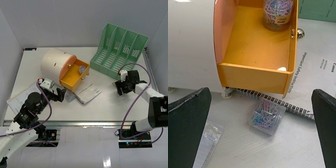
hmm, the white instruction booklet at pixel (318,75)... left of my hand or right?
Right.

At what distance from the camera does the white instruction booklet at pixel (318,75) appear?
~44.4 centimeters.

